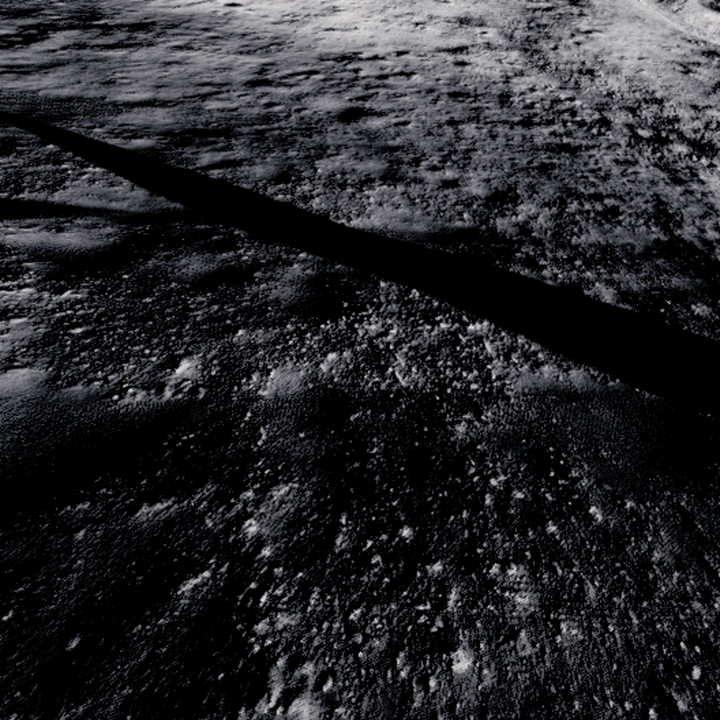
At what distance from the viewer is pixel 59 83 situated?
10069mm

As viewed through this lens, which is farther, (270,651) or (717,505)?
(717,505)

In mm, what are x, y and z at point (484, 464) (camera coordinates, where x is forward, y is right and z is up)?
(2605, 750, -626)

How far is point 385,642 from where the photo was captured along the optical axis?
160cm

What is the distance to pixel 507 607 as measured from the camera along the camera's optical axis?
5.92 feet

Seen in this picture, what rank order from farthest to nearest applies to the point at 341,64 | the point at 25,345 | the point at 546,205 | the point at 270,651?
1. the point at 341,64
2. the point at 546,205
3. the point at 25,345
4. the point at 270,651

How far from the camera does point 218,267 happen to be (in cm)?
439

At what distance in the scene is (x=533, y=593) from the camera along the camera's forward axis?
6.17 feet

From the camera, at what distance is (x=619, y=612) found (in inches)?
73.3

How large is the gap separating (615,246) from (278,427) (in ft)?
24.0

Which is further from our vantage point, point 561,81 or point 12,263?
point 561,81

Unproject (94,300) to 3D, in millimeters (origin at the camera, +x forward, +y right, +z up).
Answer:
(3500, -2100, 469)

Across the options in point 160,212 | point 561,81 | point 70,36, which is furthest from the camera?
point 561,81

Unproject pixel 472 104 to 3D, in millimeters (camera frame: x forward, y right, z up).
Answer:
(14379, 3751, 8491)

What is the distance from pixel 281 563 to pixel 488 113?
50.9ft

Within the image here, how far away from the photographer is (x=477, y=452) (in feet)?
8.86

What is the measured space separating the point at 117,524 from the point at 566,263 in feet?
21.0

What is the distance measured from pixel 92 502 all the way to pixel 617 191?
11.7 metres

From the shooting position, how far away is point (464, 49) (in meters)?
19.9

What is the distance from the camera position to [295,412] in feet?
9.06

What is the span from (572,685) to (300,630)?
1.00 meters

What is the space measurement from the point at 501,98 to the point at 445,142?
6.79 metres

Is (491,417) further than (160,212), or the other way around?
(160,212)
